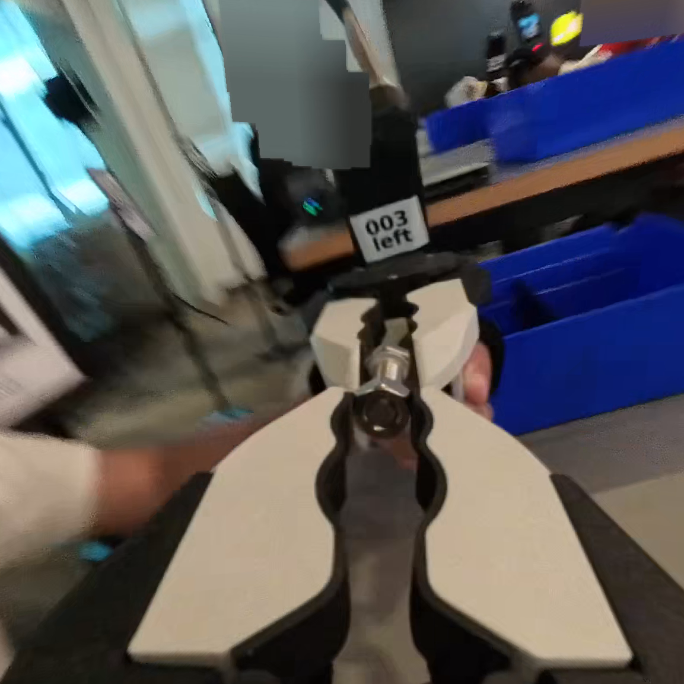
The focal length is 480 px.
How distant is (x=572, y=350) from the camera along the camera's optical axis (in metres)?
0.365

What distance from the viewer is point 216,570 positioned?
0.070m

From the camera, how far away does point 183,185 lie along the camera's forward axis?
16.503 ft

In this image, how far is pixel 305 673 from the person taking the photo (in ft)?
0.216

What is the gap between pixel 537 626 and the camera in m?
0.058

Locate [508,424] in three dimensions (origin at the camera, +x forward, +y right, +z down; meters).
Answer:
(0.401, 0.148, 0.076)

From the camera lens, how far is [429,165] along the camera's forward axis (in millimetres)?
1288

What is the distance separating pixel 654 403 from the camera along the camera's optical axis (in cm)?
38.4

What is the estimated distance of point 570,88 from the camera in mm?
764

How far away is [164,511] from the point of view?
0.274ft
